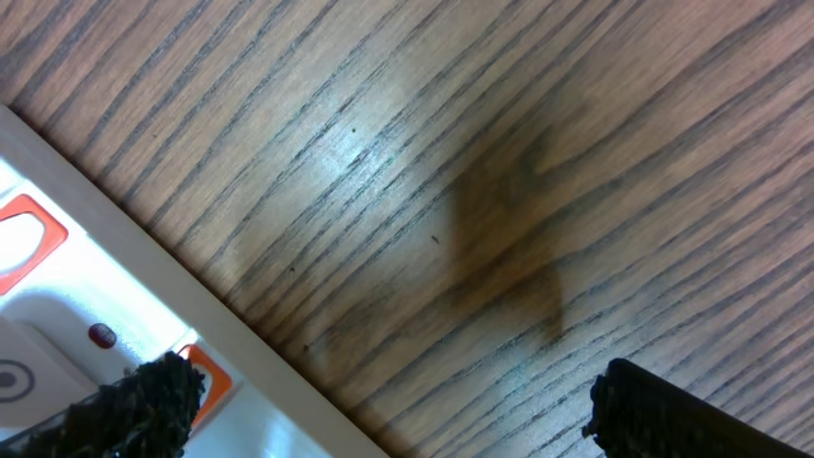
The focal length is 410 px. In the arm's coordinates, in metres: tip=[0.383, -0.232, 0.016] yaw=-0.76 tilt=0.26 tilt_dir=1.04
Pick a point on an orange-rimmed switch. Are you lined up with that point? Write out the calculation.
Orange-rimmed switch: pixel (23, 205)
Where the gripper would land: (407, 338)
Error right in the image ~ -0.090 m
Error up in the image ~ 0.038 m
Image right, in the arm's axes = (cos(yaw), sin(yaw)) = (cos(-0.76), sin(-0.76)) = (0.725, -0.689)
Image up, in the arm's axes = (-sin(yaw), cos(yaw)) = (0.689, 0.725)
Move = error right * image right + error up * image up = -0.090 * (0.725, -0.689) + 0.038 * (0.689, 0.725) = (-0.039, 0.090) m
Target = tip + move = (0.383, -0.232) + (-0.039, 0.090) = (0.344, -0.142) m
Length of the move = sqrt((-0.039)**2 + 0.090**2) = 0.098 m
Lined up (within 0.02 m)? 0.098 >= 0.02, so no
